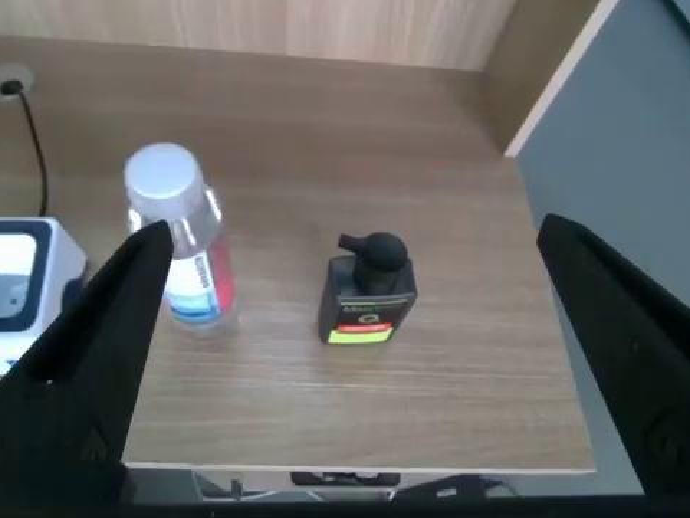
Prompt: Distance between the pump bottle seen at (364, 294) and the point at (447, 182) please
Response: Roughly 0.246 m.

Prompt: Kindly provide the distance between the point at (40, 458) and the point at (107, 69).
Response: Roughly 0.583 m.

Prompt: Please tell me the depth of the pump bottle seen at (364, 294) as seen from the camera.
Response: Roughly 0.334 m.

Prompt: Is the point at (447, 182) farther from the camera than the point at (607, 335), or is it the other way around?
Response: The point at (447, 182).

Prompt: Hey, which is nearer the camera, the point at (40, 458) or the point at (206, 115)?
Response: The point at (40, 458).

